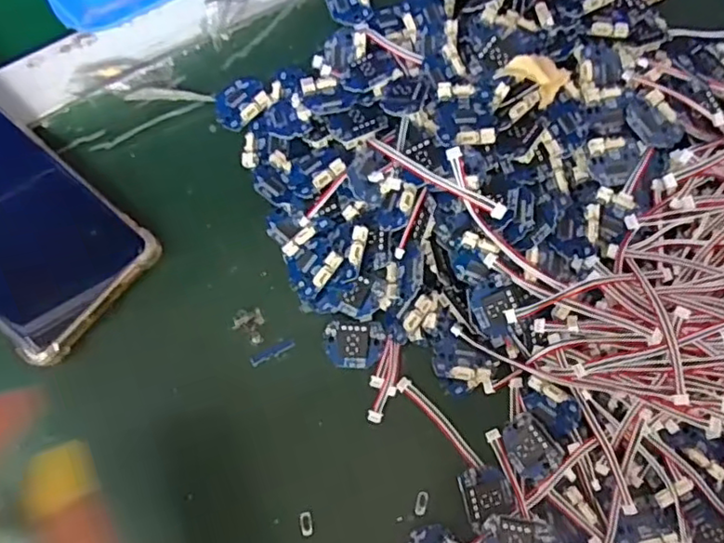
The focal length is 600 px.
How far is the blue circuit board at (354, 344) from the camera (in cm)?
28.8
